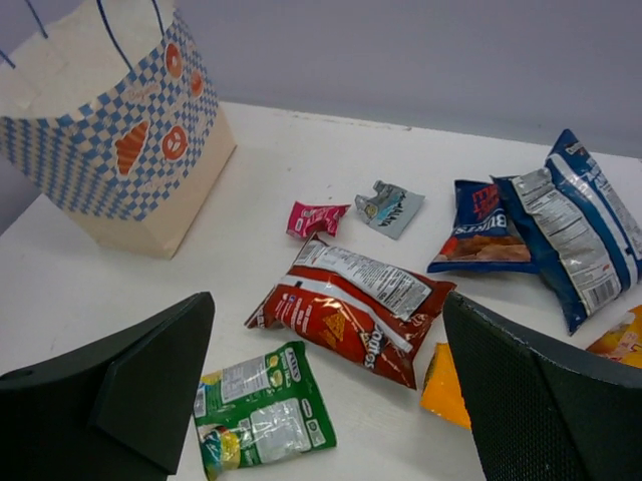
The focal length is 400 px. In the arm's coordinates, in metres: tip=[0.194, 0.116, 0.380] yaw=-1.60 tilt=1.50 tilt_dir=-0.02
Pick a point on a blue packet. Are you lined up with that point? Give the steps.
Blue packet: at (583, 237)
Spot straight below the gripper: (372, 450)
Error right in the image ≈ 0.266 m
Error up in the image ≈ 0.207 m
Image right, in the arm's axes = (cos(yaw), sin(yaw)) = (cos(-1.60), sin(-1.60)) = (-0.029, -1.000)
Image up, in the arm's axes = (-sin(yaw), cos(yaw)) = (1.000, -0.029)
Move = error right · image right + error up · image up = 0.266 · (-0.029, -1.000) + 0.207 · (1.000, -0.029) = (0.199, -0.272) m
Target = tip + move = (0.194, 0.116) + (0.199, -0.272) = (0.393, -0.156) m
Length of the move = √(0.199² + (-0.272)²) = 0.337 m
Lined up (within 0.02 m)? 0.337 ≥ 0.02, so no
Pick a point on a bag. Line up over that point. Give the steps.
Bag: at (114, 124)
Spot straight below the gripper: (372, 450)
Error right in the image ≈ -0.273 m
Error up in the image ≈ 0.312 m
Image right, in the arm's axes = (cos(yaw), sin(yaw)) = (cos(-1.60), sin(-1.60)) = (-0.029, -1.000)
Image up, in the arm's axes = (-sin(yaw), cos(yaw)) = (1.000, -0.029)
Move = error right · image right + error up · image up = -0.273 · (-0.029, -1.000) + 0.312 · (1.000, -0.029) = (0.320, 0.264) m
Target = tip + move = (0.194, 0.116) + (0.320, 0.264) = (0.514, 0.380) m
Length of the move = √(0.320² + 0.264²) = 0.415 m
Already lined up (within 0.02 m)? 0.415 ≥ 0.02, so no
